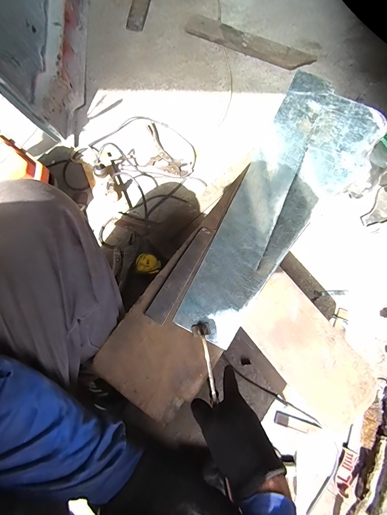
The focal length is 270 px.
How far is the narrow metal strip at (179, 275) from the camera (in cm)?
43.6
